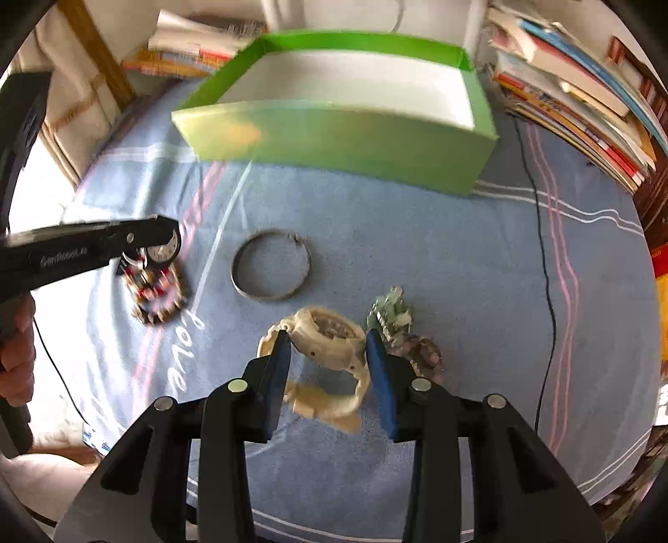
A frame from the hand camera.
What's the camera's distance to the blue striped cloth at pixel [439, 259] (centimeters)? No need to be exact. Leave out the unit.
18
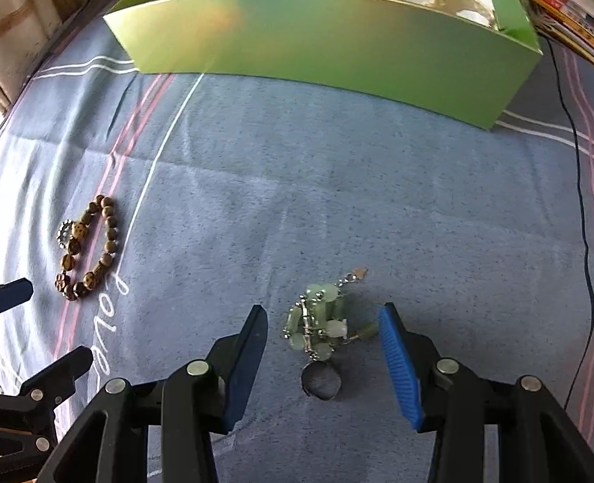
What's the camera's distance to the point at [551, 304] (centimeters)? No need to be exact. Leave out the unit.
12
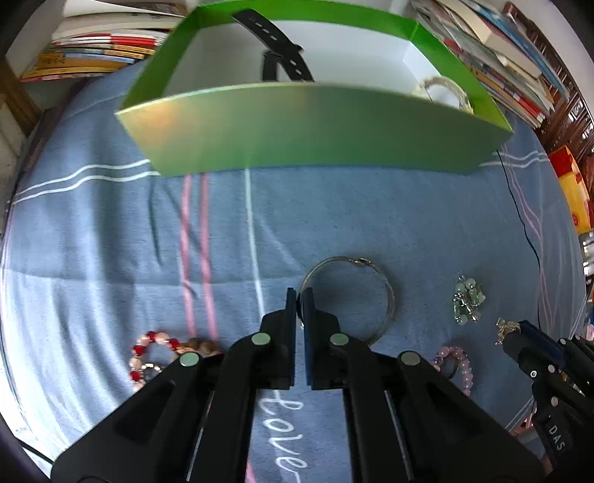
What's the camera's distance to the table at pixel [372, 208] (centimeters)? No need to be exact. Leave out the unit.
15
